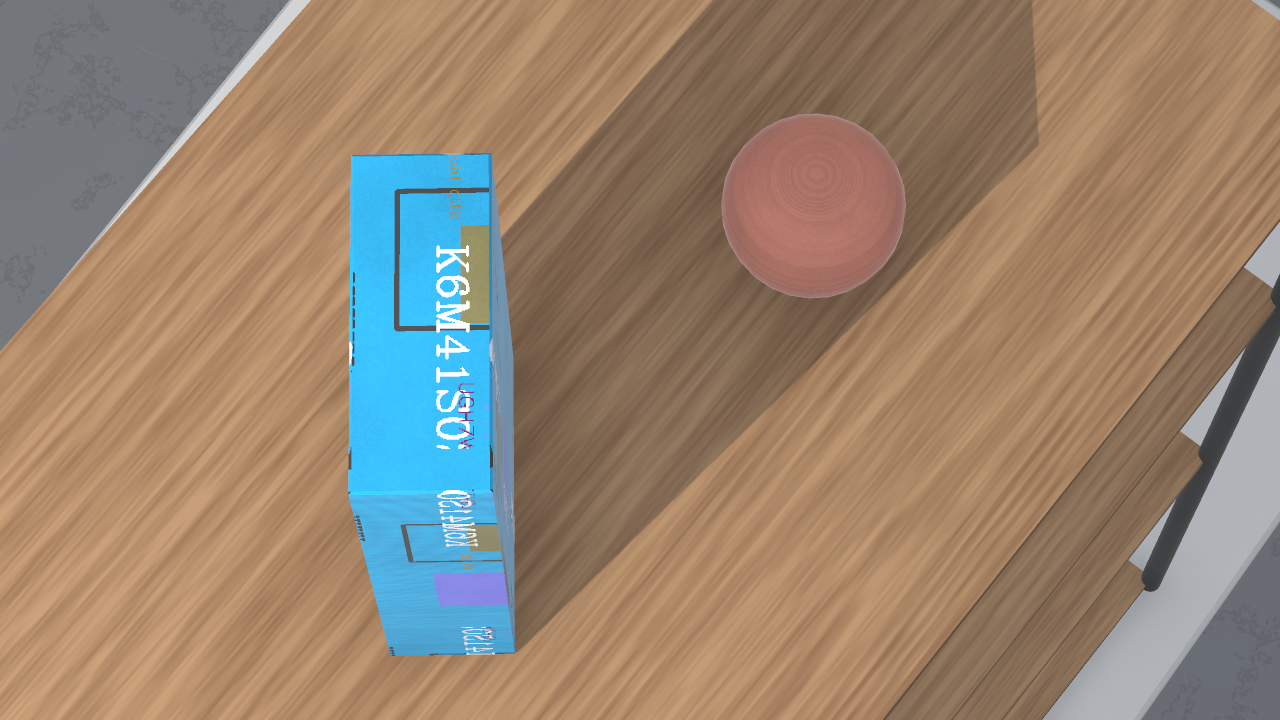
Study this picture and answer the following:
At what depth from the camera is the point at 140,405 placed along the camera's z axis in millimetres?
1249

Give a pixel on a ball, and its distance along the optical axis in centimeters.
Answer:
(813, 205), 121.0 centimeters

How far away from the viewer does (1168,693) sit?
2684mm

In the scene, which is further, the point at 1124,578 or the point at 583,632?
the point at 1124,578

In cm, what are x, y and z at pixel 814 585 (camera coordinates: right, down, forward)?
(5.3, 6.9, 123.1)

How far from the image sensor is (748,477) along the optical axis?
4.074 ft

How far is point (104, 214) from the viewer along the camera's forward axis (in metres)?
2.789

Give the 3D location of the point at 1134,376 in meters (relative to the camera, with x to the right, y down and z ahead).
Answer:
(0.154, 0.005, 1.251)

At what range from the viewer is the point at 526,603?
123.0cm

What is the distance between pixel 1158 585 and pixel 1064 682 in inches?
2.52

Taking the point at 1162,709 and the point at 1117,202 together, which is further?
the point at 1162,709

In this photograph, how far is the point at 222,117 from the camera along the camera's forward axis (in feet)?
4.194

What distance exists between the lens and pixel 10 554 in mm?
1235

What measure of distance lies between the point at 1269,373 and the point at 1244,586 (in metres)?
0.826

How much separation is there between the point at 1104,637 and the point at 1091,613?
0.042 feet

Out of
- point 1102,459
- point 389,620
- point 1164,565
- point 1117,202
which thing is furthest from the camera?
point 1164,565

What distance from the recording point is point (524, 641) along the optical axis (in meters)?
1.226
